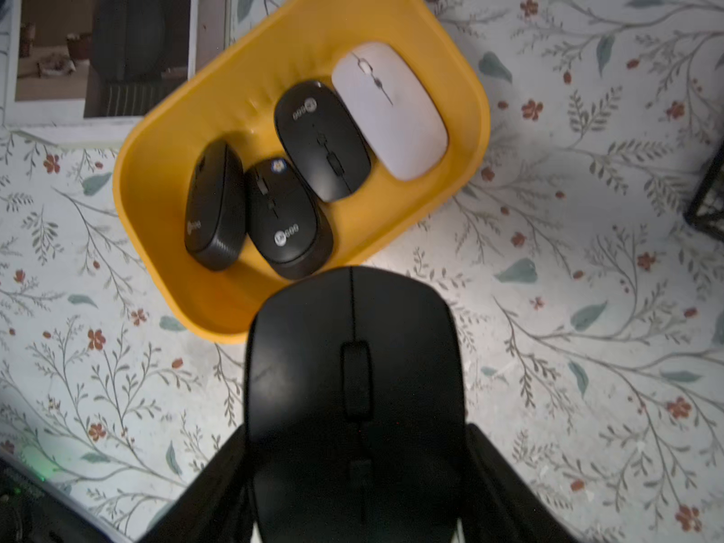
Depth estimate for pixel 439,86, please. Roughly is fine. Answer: Maybe 217 millimeters.
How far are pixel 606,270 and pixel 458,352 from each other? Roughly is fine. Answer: ~233 millimeters
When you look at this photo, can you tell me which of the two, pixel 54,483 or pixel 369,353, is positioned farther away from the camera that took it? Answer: pixel 54,483
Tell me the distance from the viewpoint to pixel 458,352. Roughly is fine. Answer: 82 millimeters.
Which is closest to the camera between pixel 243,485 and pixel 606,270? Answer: The closer one is pixel 243,485.
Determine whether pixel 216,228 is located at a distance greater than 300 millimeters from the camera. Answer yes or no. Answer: No
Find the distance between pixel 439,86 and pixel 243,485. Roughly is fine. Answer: Somewhere around 239 millimeters.
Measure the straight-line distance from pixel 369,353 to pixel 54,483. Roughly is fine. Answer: Best guess: 385 millimeters.
